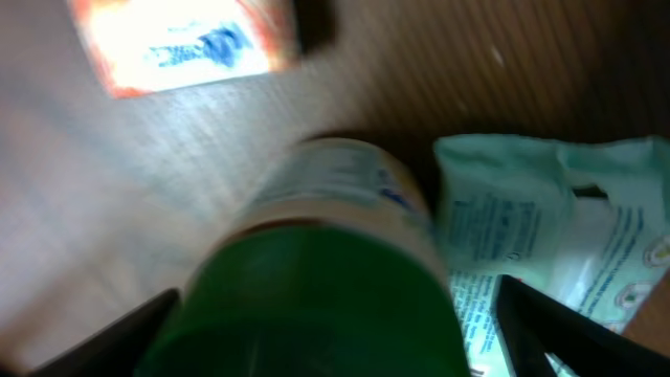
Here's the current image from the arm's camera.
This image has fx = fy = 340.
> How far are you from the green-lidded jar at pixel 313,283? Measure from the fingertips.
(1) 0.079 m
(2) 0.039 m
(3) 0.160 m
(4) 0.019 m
(2)
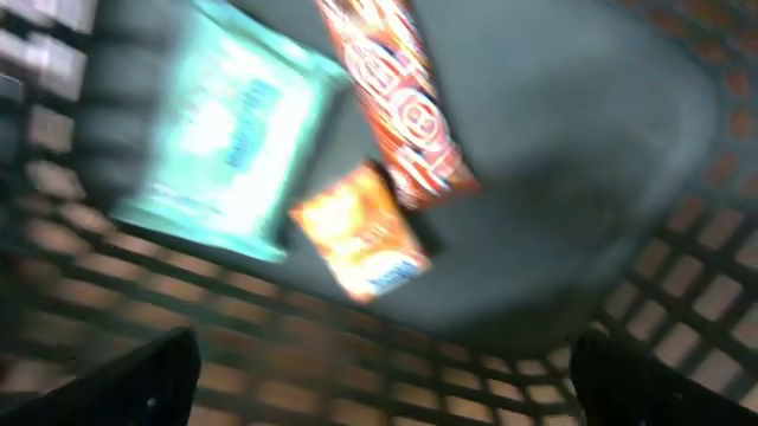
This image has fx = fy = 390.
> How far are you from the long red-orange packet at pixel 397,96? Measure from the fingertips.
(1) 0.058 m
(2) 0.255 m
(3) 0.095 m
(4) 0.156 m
(4)
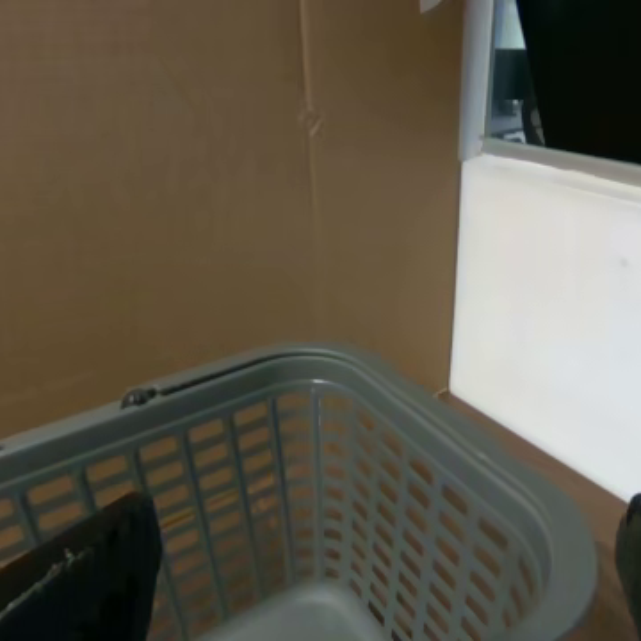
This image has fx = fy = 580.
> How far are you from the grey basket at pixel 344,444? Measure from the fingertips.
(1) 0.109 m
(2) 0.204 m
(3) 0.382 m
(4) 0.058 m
(3)
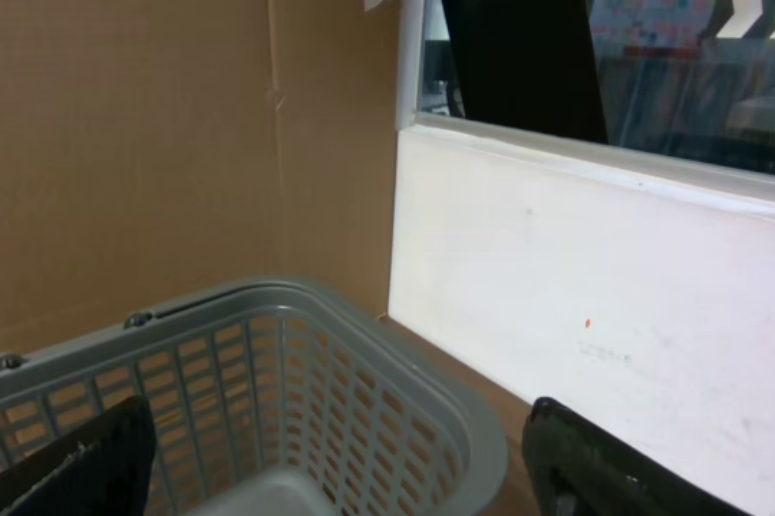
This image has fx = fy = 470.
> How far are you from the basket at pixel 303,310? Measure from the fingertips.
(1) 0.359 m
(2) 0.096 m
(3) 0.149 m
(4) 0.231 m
(1)
